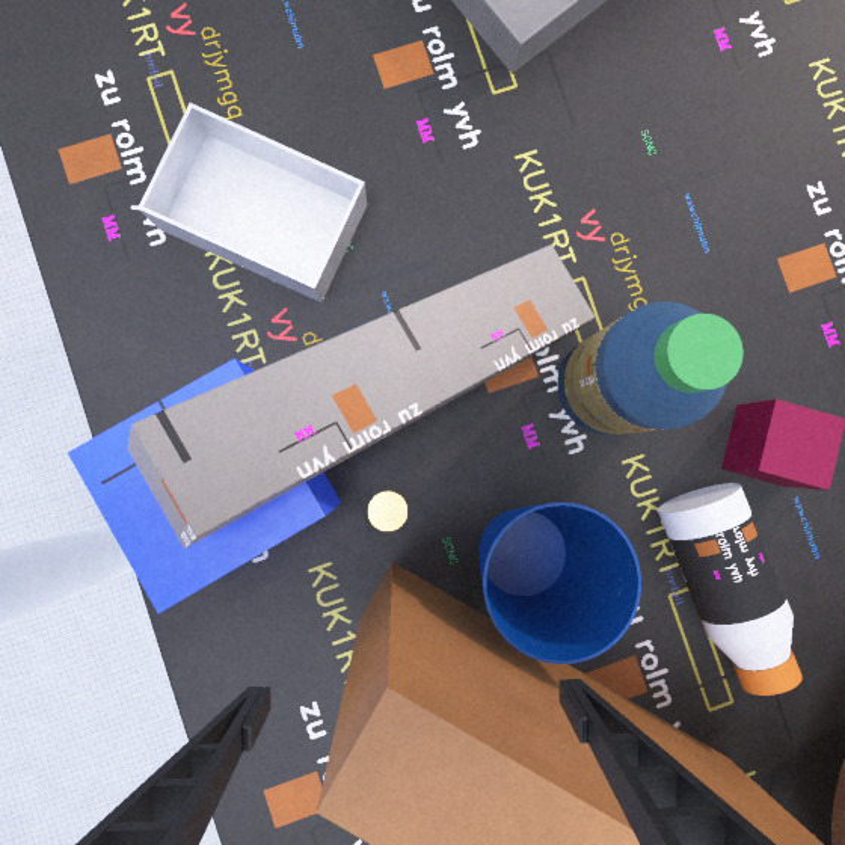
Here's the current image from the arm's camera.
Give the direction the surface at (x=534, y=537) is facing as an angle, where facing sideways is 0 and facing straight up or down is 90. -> Approximately 90 degrees.
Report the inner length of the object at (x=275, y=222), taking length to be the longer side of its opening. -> Approximately 0.10 meters.
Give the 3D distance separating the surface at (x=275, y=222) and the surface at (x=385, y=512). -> Approximately 0.17 meters.
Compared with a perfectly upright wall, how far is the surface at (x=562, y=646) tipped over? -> Approximately 6 degrees.
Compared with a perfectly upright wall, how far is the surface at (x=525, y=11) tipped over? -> Approximately 90 degrees.
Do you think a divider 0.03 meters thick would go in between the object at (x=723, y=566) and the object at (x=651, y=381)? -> Yes.
